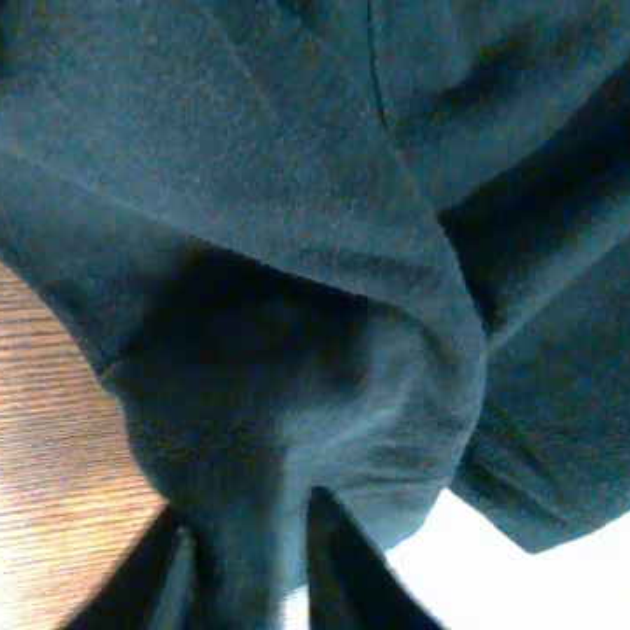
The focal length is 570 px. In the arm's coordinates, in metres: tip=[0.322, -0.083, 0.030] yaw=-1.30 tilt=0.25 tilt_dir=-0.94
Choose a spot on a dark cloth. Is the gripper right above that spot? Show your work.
Dark cloth: at (405, 233)
Going straight down, the gripper lands at: (239, 480)
Error right in the image ≈ 0.035 m
Error up in the image ≈ 0.042 m
Image right, in the arm's axes = (cos(yaw), sin(yaw)) = (cos(-1.30), sin(-1.30)) = (0.267, -0.964)
Image up, in the arm's axes = (-sin(yaw), cos(yaw)) = (0.964, 0.267)
Move = error right × image right + error up × image up = 0.035 × (0.267, -0.964) + 0.042 × (0.964, 0.267) = (0.050, -0.023) m
New position = tip + move = (0.322, -0.083) + (0.050, -0.023) = (0.372, -0.106) m
Distance to move = √(0.050² + (-0.023)²) = 0.055 m
Lined up (within 0.02 m)? 0.055 ≥ 0.02, so no
